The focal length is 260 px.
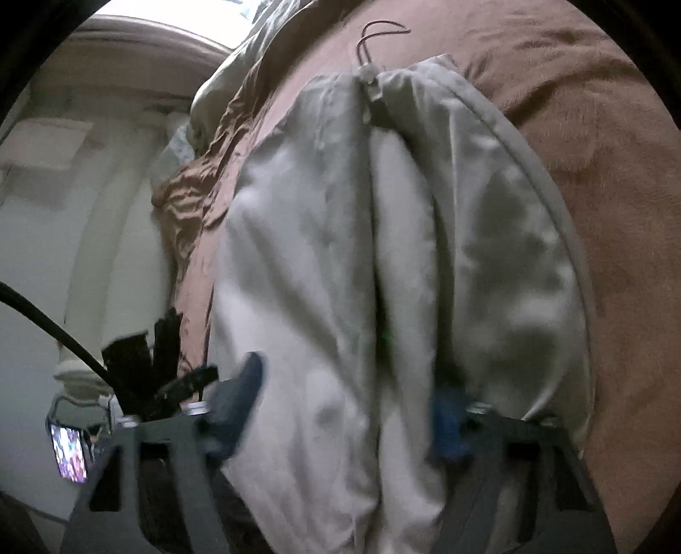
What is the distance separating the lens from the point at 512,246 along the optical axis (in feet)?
0.325

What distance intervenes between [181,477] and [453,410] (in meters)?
0.086

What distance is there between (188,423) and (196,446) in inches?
0.48

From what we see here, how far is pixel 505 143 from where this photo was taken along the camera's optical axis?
97 mm

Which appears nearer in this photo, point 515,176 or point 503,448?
point 503,448

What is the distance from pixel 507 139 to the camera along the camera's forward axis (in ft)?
0.317

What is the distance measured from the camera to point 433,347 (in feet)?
0.357

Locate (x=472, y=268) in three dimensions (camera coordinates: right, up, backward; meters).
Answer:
(0.062, 0.008, -0.111)

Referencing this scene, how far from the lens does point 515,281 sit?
3.91 inches

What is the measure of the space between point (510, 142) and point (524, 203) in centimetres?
3.4

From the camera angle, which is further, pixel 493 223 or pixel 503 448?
pixel 493 223

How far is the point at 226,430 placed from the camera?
0.070 metres

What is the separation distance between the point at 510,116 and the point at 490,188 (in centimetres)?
10.0

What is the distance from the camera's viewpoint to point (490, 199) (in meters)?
0.102

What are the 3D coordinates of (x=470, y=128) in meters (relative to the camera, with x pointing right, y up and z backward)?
(0.068, 0.082, -0.106)

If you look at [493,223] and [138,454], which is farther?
[493,223]

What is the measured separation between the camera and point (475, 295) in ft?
0.367

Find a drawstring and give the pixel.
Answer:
[374,34]
